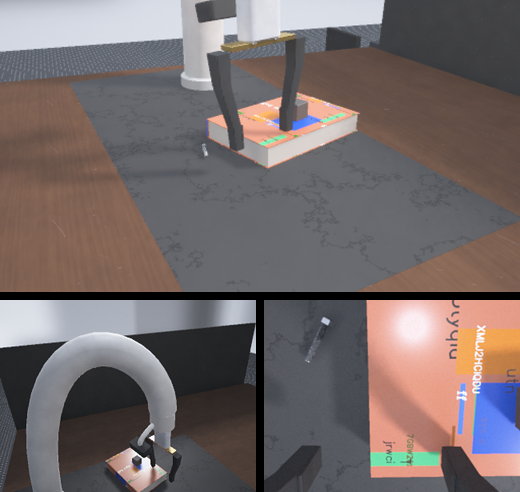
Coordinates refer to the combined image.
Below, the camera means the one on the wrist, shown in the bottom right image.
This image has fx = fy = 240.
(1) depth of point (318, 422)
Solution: 176 mm
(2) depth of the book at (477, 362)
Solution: 134 mm
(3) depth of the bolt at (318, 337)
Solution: 152 mm
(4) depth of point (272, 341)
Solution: 159 mm
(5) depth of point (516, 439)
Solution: 148 mm
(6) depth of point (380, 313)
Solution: 126 mm
